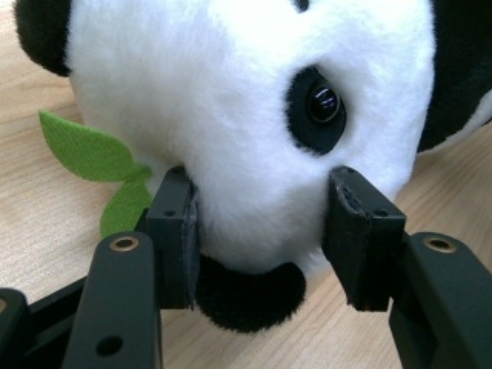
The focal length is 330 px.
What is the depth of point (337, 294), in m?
0.16
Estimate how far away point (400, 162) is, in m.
0.10
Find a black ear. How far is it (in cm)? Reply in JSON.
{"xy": [42, 14], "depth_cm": 9.2}
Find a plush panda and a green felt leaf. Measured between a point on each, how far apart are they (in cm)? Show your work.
Plush panda: pixel (260, 93), depth ≈ 8.7 cm
Green felt leaf: pixel (96, 157), depth ≈ 11.1 cm
Offset in the image plane ≈ 5.5 cm
Depth offset = 11.1 - 8.7 = 2.4 cm
Distance = √(offset in the image plane² + depth offset²) = √(5.5² + 2.4²) = 6.0 cm
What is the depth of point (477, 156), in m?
0.25
